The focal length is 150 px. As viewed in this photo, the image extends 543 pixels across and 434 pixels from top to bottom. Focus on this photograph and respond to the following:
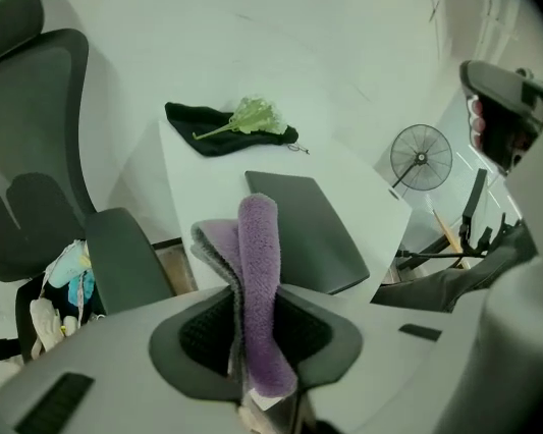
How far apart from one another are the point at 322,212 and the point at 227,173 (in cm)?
17.6

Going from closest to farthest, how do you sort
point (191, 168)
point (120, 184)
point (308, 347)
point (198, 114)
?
point (308, 347)
point (191, 168)
point (198, 114)
point (120, 184)

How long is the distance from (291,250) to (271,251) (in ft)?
0.312

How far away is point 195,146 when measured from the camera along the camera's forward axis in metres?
0.257

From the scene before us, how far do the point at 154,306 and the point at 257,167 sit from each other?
0.281m

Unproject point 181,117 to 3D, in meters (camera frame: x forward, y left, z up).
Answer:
(0.304, 0.221, 0.254)

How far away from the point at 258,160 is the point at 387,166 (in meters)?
2.494

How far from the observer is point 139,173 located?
1.282 feet

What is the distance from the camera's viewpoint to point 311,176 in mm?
364

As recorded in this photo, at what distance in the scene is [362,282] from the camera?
21.4 cm

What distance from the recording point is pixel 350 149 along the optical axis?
1133mm

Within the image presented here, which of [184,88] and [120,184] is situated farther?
[120,184]

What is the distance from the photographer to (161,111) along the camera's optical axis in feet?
1.003

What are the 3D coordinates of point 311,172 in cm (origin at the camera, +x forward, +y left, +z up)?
(37.8, -10.2, 11.2)

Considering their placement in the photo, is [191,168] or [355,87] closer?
[191,168]

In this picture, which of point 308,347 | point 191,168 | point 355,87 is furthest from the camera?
point 355,87

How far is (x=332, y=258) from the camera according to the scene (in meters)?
0.205

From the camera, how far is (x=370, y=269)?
24.0cm

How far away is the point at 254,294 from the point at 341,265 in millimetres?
156

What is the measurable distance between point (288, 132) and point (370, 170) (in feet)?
1.721

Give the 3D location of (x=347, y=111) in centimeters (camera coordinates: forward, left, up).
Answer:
(75.8, -46.5, 61.1)

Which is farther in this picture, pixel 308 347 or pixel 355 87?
pixel 355 87

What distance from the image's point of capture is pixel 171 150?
0.237 meters
